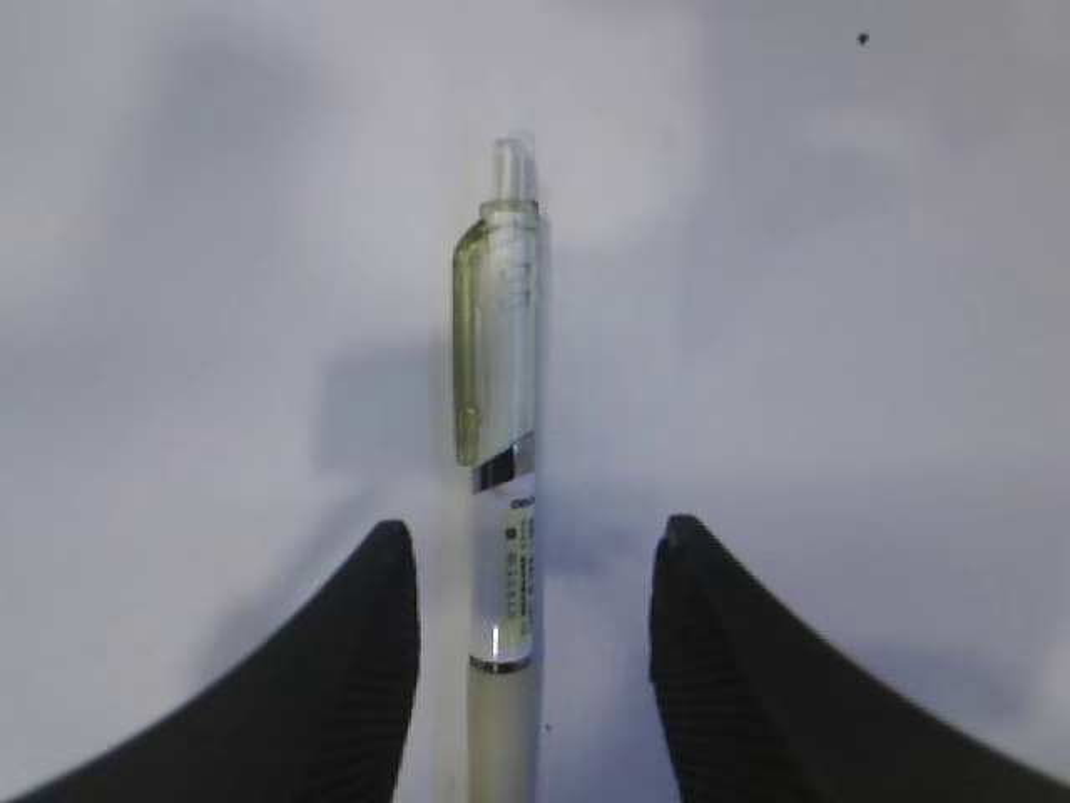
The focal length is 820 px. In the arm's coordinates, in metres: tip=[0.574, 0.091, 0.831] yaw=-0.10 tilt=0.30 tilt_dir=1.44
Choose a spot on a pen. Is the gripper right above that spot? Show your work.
Pen: at (507, 487)
Where the gripper would land: (525, 490)
Error right in the image ≈ -0.003 m
Error up in the image ≈ 0.001 m
Image right, in the arm's axes = (cos(yaw), sin(yaw)) = (cos(-0.10), sin(-0.10)) = (0.995, -0.100)
Image up, in the arm's axes = (-sin(yaw), cos(yaw)) = (0.100, 0.995)
Move = error right × image right + error up × image up = -0.003 × (0.995, -0.100) + 0.001 × (0.100, 0.995) = (-0.003, 0.001) m
Target = tip + move = (0.574, 0.091) + (-0.003, 0.001) = (0.571, 0.092) m
Length of the move = √((-0.003)² + 0.001²) = 0.003 m
Lined up (within 0.02 m)? 0.003 < 0.02, so yes
